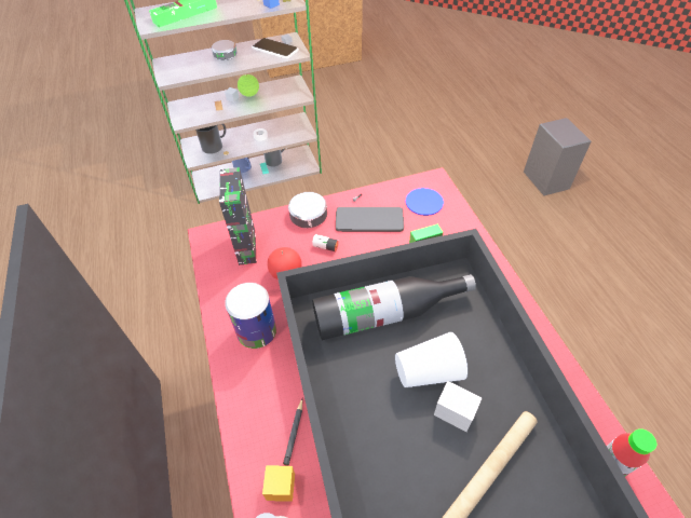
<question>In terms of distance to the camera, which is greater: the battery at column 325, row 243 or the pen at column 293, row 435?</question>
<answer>the battery</answer>
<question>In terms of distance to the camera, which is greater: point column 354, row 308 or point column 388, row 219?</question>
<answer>point column 388, row 219</answer>
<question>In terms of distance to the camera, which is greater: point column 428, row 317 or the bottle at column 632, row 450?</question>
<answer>point column 428, row 317</answer>
